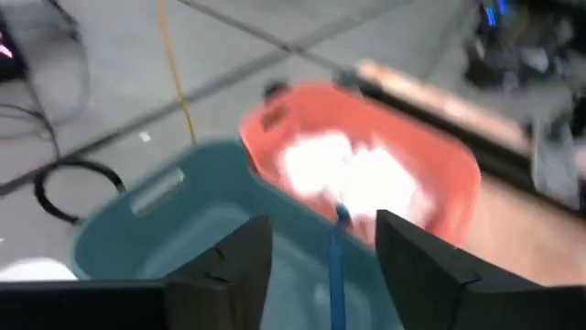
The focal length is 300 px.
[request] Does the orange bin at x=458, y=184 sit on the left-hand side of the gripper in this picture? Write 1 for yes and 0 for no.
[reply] 0
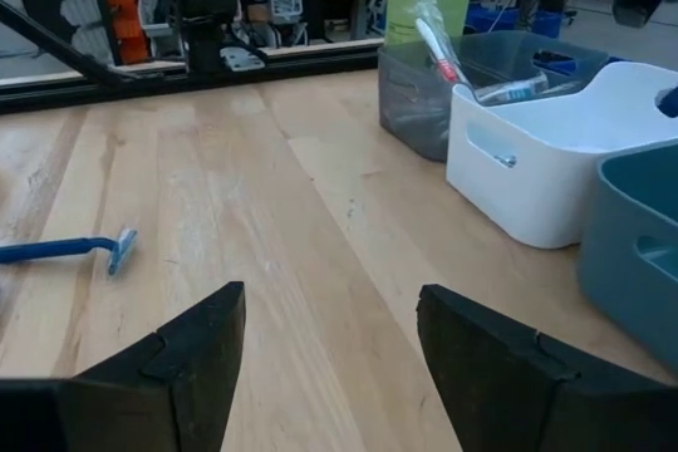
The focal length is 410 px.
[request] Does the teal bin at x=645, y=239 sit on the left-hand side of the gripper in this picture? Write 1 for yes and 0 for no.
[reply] 0
